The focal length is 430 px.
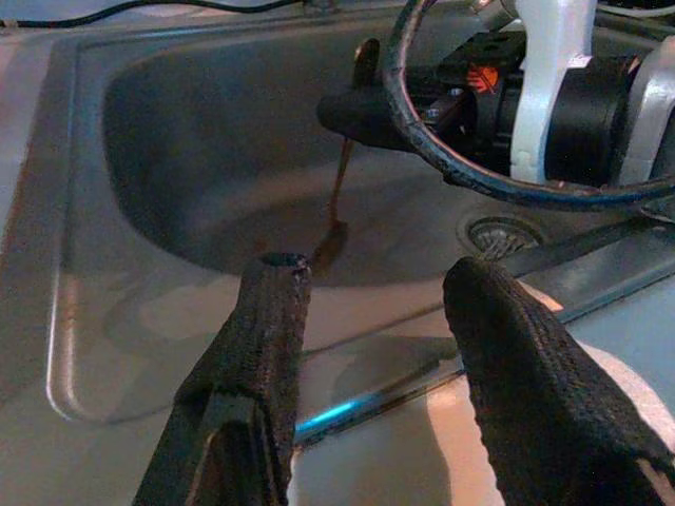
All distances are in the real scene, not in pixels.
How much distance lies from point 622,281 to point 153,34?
40.8 cm

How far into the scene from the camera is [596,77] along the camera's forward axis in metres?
0.143

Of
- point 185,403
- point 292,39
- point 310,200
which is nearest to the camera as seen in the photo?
point 185,403

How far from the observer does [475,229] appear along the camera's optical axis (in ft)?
1.643

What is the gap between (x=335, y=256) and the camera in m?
0.434

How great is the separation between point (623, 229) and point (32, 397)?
0.202 m

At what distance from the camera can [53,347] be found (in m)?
0.115

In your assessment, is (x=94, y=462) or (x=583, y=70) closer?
(x=94, y=462)

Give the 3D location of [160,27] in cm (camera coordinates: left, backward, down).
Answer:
(17.4, -40.5, -21.7)

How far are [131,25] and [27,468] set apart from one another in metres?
0.433

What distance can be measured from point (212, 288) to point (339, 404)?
5.7 centimetres

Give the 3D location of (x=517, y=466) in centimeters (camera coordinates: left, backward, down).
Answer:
(-2.8, -6.8, 3.5)

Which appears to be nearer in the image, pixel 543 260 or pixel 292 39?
pixel 543 260

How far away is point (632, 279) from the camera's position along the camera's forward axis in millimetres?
143

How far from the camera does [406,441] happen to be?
0.334 ft

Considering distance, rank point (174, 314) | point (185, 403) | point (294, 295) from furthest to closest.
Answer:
point (174, 314)
point (294, 295)
point (185, 403)

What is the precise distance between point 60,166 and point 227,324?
0.176 meters

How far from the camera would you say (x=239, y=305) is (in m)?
0.081

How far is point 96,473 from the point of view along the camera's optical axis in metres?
0.089

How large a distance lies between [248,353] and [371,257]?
37.8cm

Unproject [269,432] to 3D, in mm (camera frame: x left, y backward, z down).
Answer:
(11, -64, 27)

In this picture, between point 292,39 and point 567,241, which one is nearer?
point 567,241

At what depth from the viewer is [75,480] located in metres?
0.088
